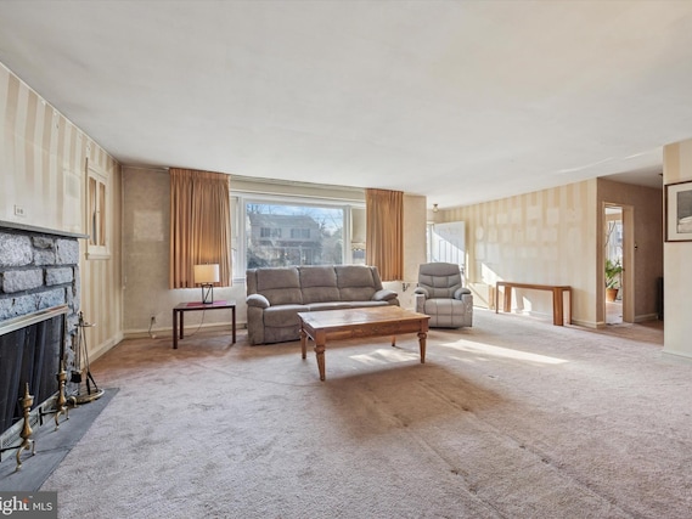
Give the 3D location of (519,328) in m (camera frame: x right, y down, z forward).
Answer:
(2.62, 1.04, 4.60)

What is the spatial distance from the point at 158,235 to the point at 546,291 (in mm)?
6281

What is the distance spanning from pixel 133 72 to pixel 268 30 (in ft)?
3.50

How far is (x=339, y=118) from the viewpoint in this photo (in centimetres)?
282

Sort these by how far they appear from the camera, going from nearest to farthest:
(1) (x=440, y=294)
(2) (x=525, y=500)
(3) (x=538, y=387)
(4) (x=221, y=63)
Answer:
(2) (x=525, y=500) → (4) (x=221, y=63) → (3) (x=538, y=387) → (1) (x=440, y=294)

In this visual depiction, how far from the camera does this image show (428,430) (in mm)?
1904

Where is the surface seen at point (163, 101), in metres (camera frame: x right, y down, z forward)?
(-1.42, -1.24, 2.56)

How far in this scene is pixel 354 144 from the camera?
346 cm

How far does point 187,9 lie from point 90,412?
2.58 m

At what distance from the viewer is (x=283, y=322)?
4.07 metres

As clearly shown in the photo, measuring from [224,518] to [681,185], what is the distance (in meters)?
4.82

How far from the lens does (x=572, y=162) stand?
3.93 metres

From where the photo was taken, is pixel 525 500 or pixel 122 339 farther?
pixel 122 339

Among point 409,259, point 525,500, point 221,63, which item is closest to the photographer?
point 525,500

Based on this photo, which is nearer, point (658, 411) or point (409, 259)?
point (658, 411)

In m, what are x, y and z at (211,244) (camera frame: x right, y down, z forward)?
(-1.94, -0.21, 4.71)

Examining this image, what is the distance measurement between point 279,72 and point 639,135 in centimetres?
350

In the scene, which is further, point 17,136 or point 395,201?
point 395,201

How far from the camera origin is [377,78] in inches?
85.1

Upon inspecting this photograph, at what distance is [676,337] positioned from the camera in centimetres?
314

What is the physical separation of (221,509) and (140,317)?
3881mm

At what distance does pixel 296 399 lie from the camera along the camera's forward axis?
7.90 feet

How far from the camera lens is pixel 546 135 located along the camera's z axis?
121 inches
